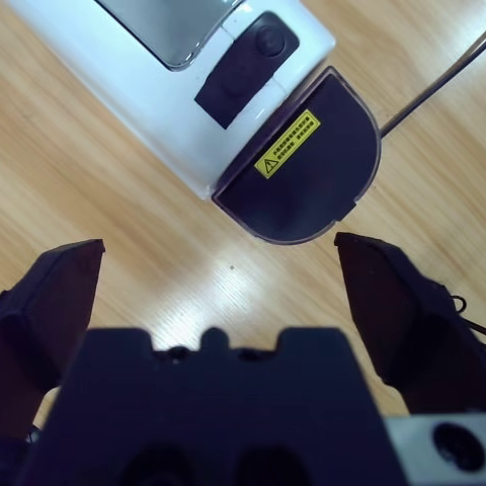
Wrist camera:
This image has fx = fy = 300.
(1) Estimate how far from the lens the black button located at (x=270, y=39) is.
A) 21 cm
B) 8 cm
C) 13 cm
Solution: C
